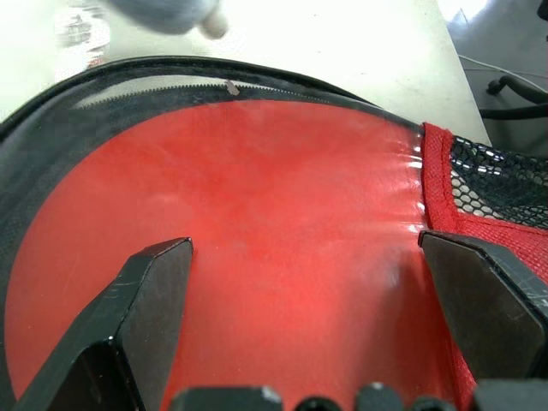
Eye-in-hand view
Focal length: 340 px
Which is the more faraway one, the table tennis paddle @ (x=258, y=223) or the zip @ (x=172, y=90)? the zip
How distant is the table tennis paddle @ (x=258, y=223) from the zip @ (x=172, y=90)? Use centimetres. 6.9 cm
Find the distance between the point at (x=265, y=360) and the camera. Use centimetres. 9.1 cm
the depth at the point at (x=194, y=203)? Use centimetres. 11.4 cm
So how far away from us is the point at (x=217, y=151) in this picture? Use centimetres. 12.5 cm
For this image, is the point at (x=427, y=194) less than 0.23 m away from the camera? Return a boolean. true
